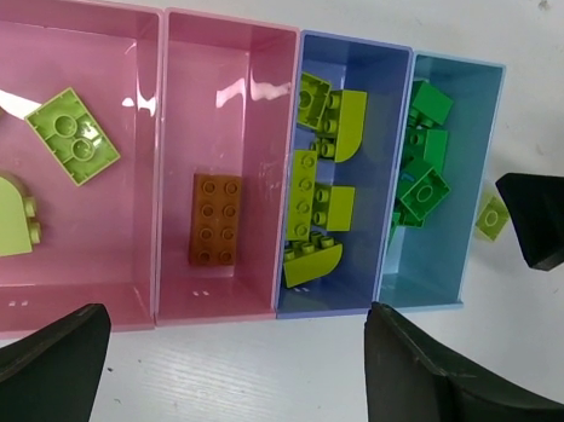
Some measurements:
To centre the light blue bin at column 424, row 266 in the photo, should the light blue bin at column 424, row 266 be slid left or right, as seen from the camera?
left
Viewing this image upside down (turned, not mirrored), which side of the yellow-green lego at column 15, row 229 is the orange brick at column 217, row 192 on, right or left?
left
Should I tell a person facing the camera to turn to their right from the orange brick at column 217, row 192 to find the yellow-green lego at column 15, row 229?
yes
